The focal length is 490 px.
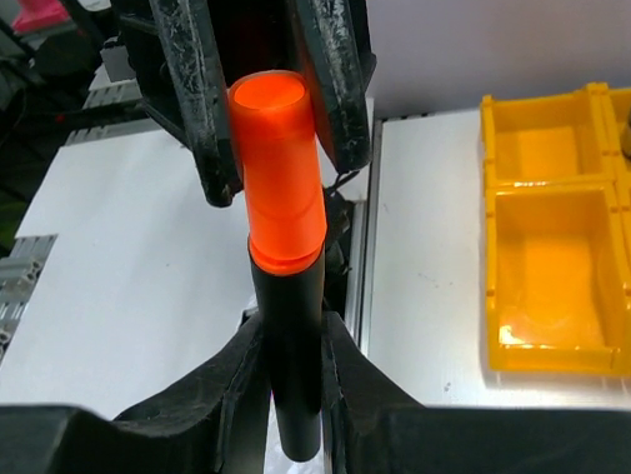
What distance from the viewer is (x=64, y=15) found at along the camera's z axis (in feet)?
3.913

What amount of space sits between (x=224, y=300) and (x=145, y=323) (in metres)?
0.111

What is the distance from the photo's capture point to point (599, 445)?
0.032 metres

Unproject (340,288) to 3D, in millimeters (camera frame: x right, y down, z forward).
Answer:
(29, 60, 575)

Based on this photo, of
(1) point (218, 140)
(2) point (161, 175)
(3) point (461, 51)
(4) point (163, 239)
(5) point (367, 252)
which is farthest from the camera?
(2) point (161, 175)

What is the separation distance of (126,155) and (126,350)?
0.376 meters

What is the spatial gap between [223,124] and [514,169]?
586mm

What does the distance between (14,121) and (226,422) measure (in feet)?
10.075

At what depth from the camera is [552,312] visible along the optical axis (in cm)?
49.5

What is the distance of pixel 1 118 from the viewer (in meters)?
2.548

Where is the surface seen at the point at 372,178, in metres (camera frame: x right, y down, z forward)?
(0.077, -0.079, 0.668)

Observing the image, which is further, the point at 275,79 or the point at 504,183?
the point at 504,183

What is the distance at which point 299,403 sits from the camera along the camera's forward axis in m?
0.138

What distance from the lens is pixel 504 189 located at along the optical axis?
502 mm

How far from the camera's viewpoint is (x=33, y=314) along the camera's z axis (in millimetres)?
702

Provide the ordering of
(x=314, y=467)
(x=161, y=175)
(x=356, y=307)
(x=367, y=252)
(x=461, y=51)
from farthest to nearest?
(x=161, y=175)
(x=461, y=51)
(x=367, y=252)
(x=356, y=307)
(x=314, y=467)

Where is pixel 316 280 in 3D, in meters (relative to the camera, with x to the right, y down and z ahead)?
(0.000, 0.011, 0.118)

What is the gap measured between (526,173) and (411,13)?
24.8 centimetres

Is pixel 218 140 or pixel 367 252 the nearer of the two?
pixel 218 140

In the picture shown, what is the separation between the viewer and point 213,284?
2.099 ft

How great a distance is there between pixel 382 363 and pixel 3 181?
246.3 cm

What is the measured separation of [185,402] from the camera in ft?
0.256

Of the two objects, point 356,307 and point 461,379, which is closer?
point 461,379
